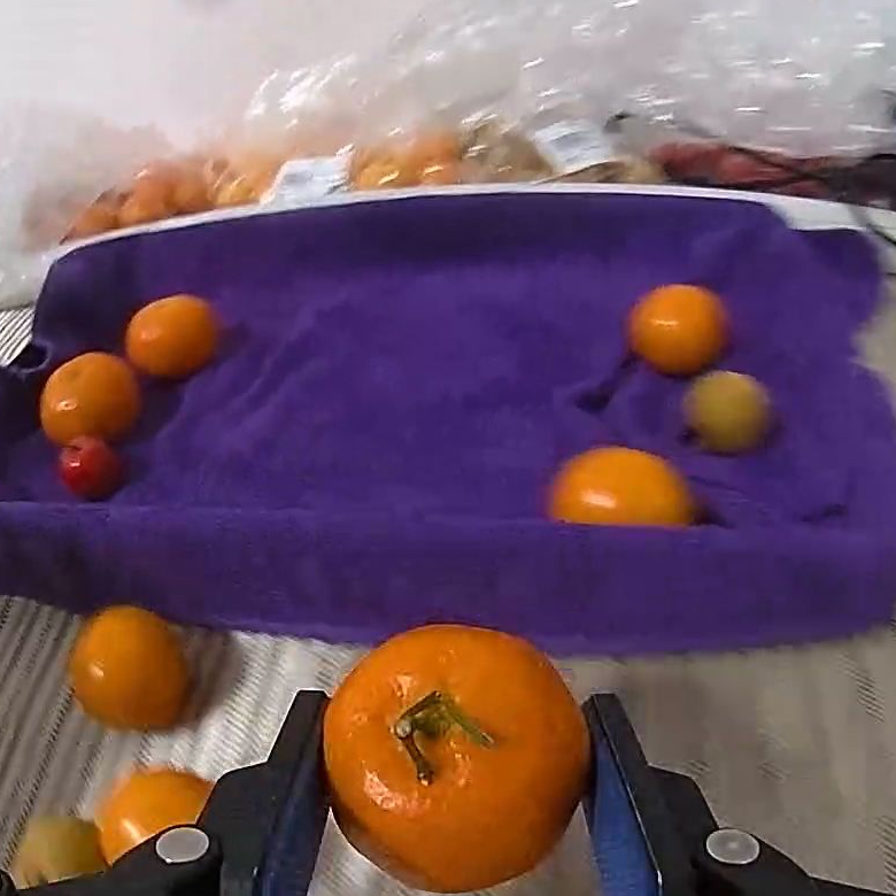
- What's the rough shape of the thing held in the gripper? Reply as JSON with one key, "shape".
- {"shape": "round, slightly flattened"}
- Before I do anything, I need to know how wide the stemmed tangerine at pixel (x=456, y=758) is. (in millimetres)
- About 40 mm
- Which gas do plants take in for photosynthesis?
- Carbon dioxide
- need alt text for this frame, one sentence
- A gripper holds an orange citrus fruit with a green stem in front of a purple cloth with more fruit on it.
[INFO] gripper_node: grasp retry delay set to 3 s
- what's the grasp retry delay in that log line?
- The grasp retry delay is set to 3 s.
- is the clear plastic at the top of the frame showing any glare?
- Yes, there are bright white reflections scattered across it.
